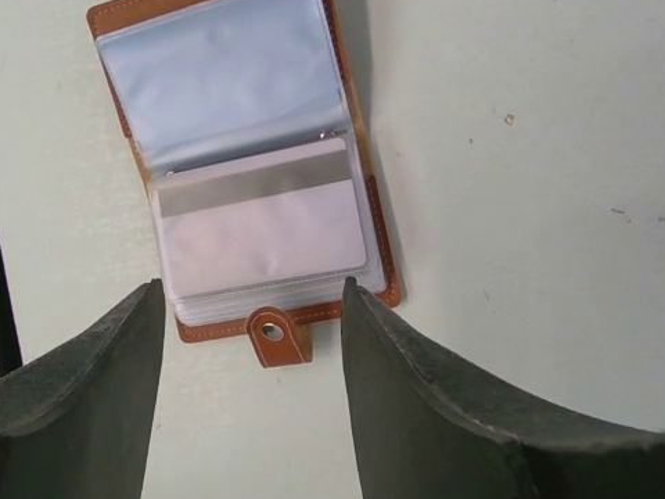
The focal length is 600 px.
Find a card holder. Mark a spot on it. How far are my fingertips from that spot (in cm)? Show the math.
Where the fingertips would meet: pixel (250, 295), depth ≈ 14.9 cm
Card holder: pixel (220, 50), depth ≈ 24.3 cm
Ahead = object depth - fingertip depth = 24.3 - 14.9 = 9.4 cm
Right of the fingertips ≈ -1.3 cm
Down from the fingertips ≈ -8.9 cm
Total distance = sqrt(ahead^2 + right^2 + down^2) = sqrt(9.4^2 + (-1.3)^2 + (-8.9)^2) = 13.0 cm
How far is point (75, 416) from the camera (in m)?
0.076
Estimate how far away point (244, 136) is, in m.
0.257
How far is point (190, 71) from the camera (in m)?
0.249
